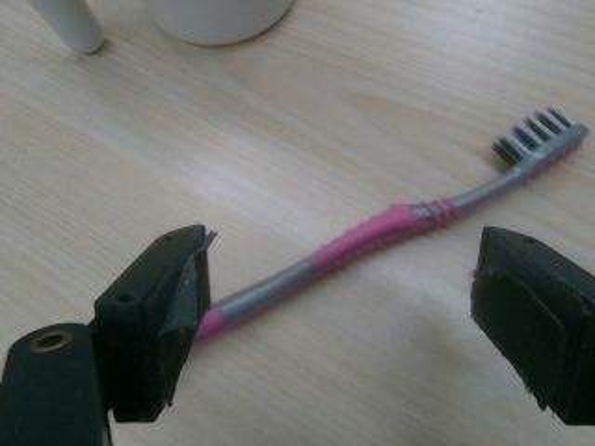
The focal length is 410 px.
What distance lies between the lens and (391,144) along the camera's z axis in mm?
153

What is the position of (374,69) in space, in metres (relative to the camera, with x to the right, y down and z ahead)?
(0.032, -0.064, 0.167)

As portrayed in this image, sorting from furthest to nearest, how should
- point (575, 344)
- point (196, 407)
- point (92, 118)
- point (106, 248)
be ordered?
point (92, 118) > point (106, 248) > point (196, 407) > point (575, 344)

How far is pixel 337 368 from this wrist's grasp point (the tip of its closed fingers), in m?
0.04

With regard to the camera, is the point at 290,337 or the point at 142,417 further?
the point at 290,337

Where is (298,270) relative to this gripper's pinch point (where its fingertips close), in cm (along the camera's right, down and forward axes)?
(-1.0, 0.9, 2.2)

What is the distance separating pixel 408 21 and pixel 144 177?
13.0cm

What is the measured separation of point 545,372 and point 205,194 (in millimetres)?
121

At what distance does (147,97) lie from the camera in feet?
0.57

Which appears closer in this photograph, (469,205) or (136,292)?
(136,292)

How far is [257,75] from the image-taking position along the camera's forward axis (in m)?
0.17

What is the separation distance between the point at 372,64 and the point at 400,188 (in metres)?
0.06

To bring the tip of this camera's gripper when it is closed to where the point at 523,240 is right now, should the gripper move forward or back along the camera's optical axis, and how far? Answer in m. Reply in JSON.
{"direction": "back", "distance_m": 0.027}

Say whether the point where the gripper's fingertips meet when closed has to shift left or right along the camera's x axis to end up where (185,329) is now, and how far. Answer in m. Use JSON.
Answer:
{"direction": "left", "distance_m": 0.033}

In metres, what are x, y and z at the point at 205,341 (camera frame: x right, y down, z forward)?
(-0.030, 0.039, 0.133)

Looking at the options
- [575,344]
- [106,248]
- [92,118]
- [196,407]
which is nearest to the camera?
[575,344]

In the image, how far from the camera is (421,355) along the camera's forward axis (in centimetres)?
12.6

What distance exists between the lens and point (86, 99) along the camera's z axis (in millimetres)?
176

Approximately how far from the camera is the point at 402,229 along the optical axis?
0.14m

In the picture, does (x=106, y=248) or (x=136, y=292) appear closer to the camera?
(x=136, y=292)

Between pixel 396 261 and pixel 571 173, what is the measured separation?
7.1 centimetres

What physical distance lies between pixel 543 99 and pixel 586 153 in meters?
0.03

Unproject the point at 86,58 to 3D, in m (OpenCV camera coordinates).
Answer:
(-0.096, -0.075, 0.185)

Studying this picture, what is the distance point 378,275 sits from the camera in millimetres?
136

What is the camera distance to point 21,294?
0.483ft

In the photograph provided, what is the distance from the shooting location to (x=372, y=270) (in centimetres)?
13.7

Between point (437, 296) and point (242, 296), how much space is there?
0.06 m
